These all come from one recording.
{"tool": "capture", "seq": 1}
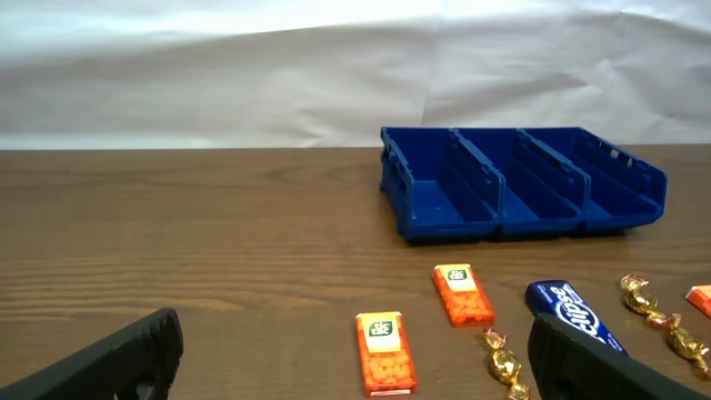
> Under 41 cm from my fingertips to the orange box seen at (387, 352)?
Yes
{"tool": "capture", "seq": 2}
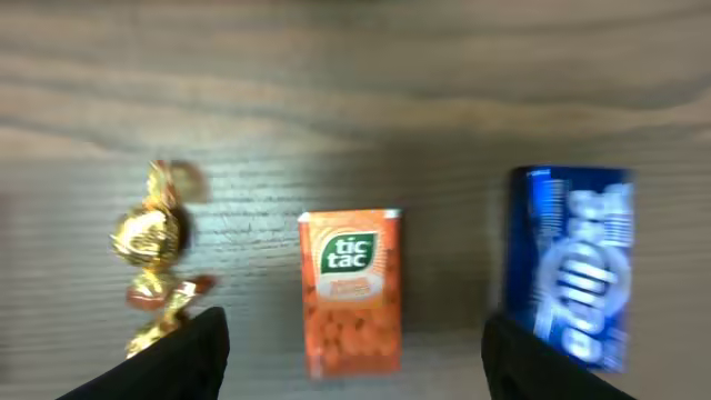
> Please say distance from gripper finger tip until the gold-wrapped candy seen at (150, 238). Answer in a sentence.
The gap between the jaw tips and the gold-wrapped candy seen at (150, 238) is about 9.1 cm.
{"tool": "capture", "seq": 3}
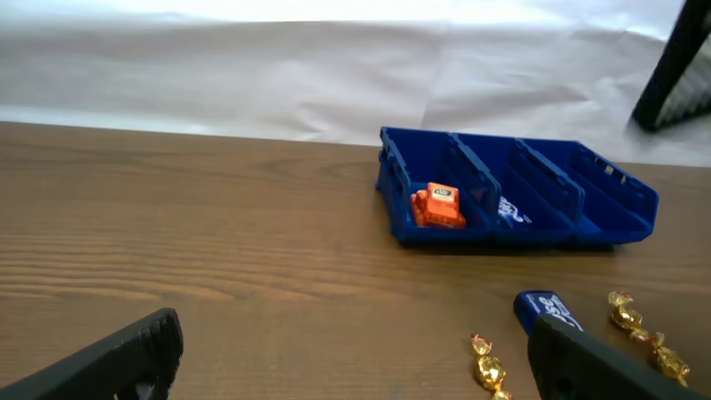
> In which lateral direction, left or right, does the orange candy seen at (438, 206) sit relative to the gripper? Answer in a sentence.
To reach the orange candy seen at (438, 206), the hand has to go right.
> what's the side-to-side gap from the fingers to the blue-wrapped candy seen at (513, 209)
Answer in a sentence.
Measured left/right from the fingertips, the blue-wrapped candy seen at (513, 209) sits 19.4 cm to the right.
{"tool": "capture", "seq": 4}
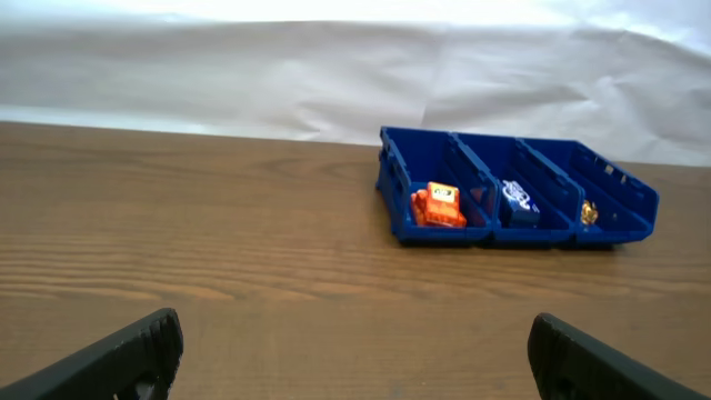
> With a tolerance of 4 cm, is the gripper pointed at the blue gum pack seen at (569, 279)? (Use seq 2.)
No
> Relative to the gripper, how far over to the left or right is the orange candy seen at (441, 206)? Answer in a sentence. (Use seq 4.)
The TCP must translate sideways to align with the orange candy seen at (441, 206), by 8.4 cm to the right.
